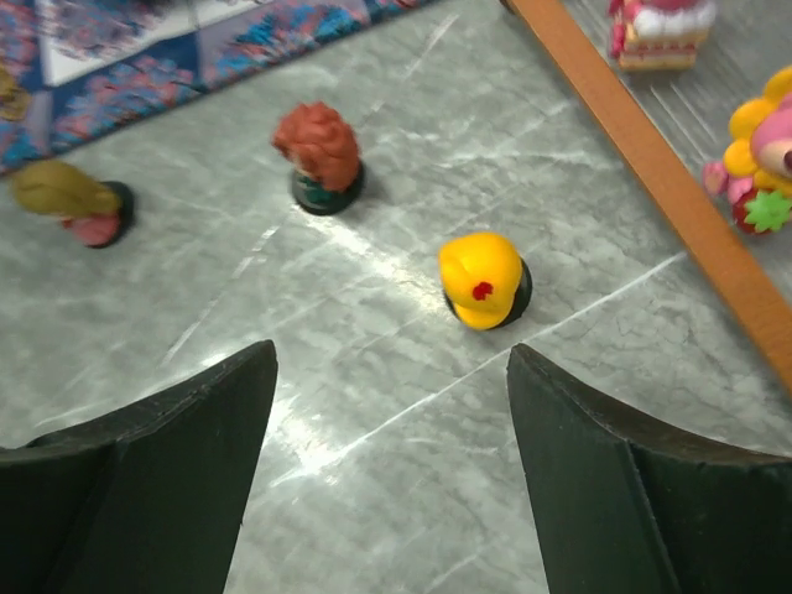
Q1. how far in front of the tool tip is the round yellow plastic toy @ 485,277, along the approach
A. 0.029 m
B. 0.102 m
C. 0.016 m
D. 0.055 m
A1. D

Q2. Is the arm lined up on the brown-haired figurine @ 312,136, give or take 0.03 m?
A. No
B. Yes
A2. A

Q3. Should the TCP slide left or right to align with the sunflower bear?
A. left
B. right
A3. B

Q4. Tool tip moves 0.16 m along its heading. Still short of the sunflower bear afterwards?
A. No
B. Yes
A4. A

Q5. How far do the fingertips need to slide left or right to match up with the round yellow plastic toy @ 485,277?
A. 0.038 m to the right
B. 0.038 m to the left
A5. A

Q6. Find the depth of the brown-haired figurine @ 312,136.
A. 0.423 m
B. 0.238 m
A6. B

